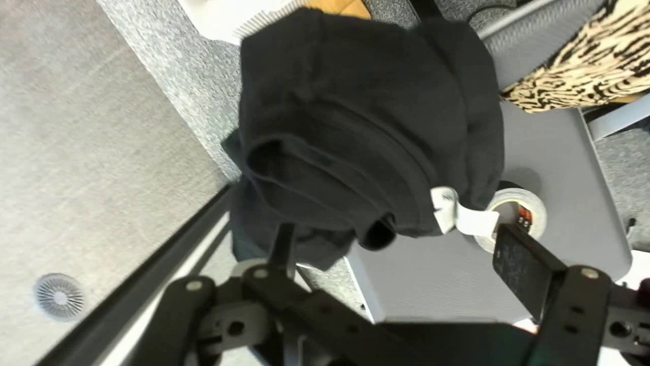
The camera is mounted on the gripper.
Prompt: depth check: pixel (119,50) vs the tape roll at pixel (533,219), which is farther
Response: pixel (119,50)

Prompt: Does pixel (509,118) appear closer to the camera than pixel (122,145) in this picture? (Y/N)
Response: Y

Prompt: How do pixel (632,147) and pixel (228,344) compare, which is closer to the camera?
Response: pixel (228,344)

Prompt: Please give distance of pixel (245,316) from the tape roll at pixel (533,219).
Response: around 625 mm

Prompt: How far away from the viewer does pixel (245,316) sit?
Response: around 112 mm

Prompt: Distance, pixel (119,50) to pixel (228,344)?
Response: around 1482 mm

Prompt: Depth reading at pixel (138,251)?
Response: around 1509 mm

